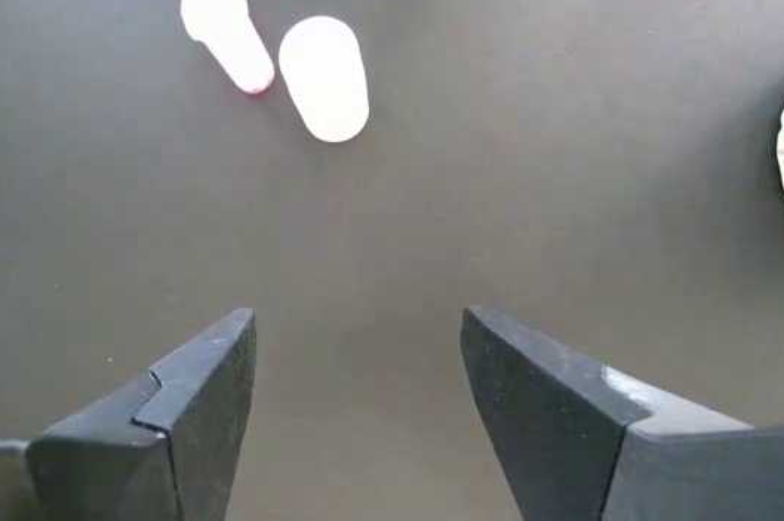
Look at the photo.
the pale oval blob located at (319,54) width across = 3.2 cm
camera depth of the pale oval blob located at (319,54) = 18.6 cm
the white bottle located at (240,52) camera range = 21.8 cm
